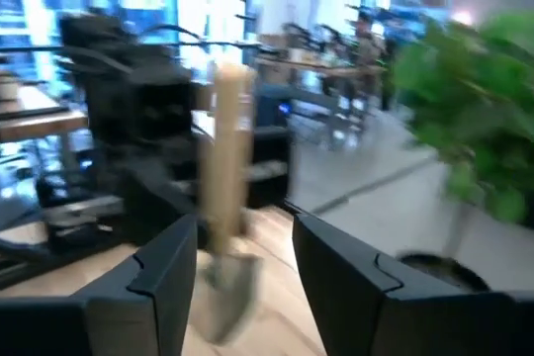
fingertip-to-trowel located at (227, 198) lateral offset (centimeters; count right as positive) = -0.7
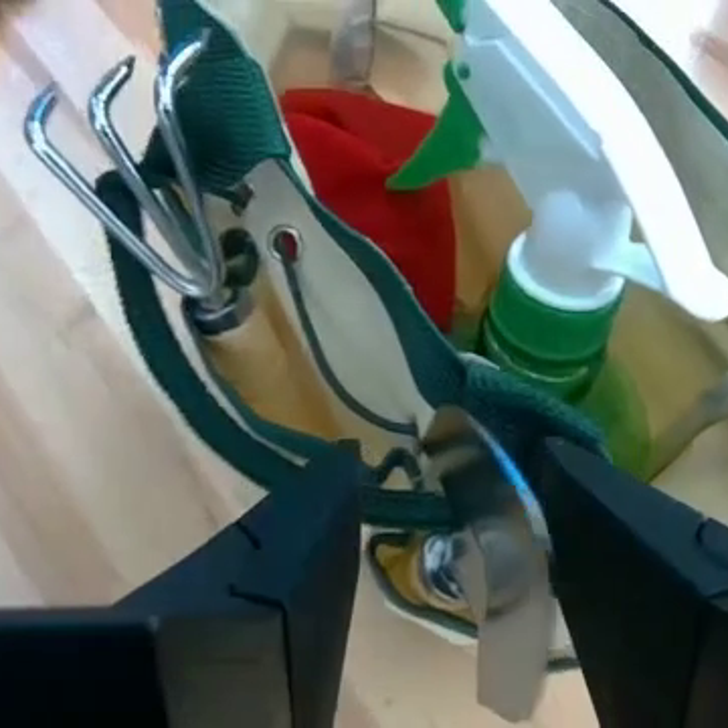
fingertip-to-green spray bottle located at (567, 304) lateral offset (centimeters; use signs: + is right) = 2.8
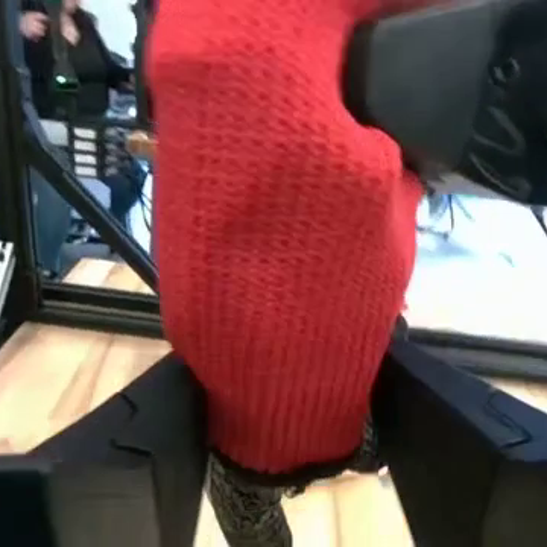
fingertip-to-dark cuff located at (257, 485) lateral offset (centimeters; count right as positive) = -1.0
